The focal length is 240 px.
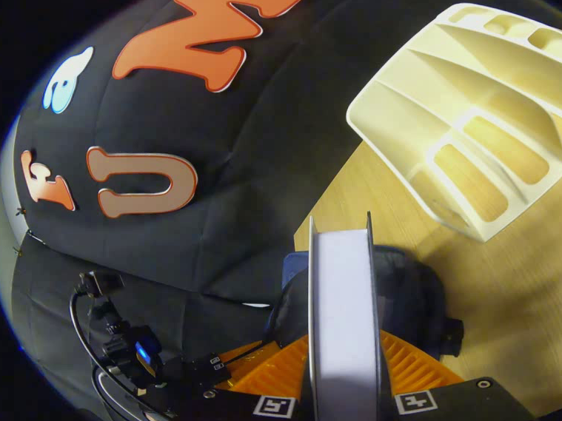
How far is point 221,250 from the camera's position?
2.743 ft

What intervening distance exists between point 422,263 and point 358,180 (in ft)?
1.07

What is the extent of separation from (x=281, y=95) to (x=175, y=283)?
821mm

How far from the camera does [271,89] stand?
0.46 meters

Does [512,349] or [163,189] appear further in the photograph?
[163,189]

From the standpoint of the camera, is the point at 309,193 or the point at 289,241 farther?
the point at 289,241

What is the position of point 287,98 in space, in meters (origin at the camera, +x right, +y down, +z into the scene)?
(0.001, -0.286, 0.479)

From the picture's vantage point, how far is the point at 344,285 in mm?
117

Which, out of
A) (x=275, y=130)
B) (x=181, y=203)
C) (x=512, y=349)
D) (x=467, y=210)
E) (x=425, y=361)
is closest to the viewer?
(x=425, y=361)

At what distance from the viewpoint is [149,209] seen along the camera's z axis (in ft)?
2.20

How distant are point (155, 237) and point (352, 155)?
70.9 cm

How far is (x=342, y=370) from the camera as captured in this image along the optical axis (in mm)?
87

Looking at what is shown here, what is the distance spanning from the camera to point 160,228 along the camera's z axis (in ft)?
2.37

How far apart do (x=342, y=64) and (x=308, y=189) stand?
429 mm

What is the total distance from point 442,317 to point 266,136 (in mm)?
549

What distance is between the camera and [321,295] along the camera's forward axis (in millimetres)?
118

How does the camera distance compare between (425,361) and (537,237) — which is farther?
(537,237)

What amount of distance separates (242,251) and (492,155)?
2.687 feet

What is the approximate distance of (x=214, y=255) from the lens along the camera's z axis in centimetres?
83.4

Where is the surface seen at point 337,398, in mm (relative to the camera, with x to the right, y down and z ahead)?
(20, 101, 75)

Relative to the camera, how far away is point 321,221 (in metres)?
0.71

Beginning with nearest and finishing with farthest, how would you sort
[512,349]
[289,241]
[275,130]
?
[512,349], [275,130], [289,241]

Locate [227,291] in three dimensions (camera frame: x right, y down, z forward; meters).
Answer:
(-0.230, 0.360, 0.894)
